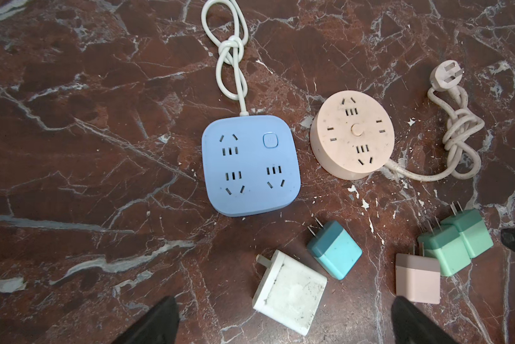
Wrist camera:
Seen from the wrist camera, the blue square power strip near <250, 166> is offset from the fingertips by 34 millimeters to the left.
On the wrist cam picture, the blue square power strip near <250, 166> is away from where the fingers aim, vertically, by 8 millimeters up.
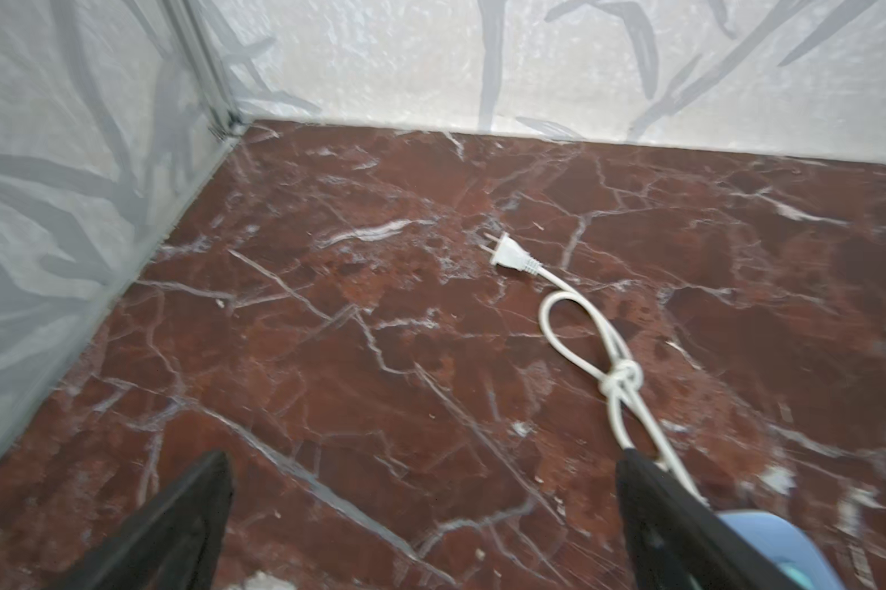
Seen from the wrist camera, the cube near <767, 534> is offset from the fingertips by 196 millimeters to the right.
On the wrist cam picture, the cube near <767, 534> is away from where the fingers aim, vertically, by 142 millimeters down.
